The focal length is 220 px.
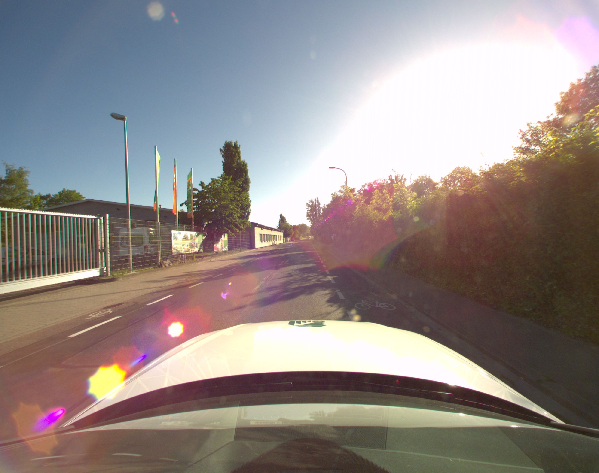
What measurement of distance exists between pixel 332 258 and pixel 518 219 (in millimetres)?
11299

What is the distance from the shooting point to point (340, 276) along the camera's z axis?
852 cm

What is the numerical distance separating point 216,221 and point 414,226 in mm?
16361

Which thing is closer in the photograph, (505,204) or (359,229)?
(505,204)

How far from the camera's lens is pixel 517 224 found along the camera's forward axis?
4474 millimetres

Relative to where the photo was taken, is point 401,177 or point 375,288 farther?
point 401,177

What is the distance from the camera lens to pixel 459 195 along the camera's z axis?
590cm

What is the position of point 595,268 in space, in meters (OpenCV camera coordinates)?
(4.28, 0.48, 3.29)

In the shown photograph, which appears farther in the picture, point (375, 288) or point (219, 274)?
point (219, 274)

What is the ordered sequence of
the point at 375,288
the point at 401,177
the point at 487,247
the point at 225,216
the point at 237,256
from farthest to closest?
the point at 237,256 → the point at 225,216 → the point at 401,177 → the point at 375,288 → the point at 487,247

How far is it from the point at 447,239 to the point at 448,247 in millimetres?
221

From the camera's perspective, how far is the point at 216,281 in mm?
8324

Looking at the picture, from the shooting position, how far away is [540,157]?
195 inches

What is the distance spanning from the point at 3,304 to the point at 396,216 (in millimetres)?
13023

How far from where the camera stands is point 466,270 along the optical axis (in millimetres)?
5869

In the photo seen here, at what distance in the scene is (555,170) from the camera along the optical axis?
151 inches

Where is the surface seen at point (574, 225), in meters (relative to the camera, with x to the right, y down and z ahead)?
(4.24, -0.15, 3.51)

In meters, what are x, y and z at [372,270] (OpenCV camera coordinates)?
(2.90, 1.49, 9.49)

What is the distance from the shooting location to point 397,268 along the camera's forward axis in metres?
9.74

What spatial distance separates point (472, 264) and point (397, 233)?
450 centimetres

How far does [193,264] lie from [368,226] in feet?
37.6

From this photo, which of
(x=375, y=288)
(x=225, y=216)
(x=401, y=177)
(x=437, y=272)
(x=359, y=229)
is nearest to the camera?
(x=375, y=288)

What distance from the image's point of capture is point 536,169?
13.8 ft
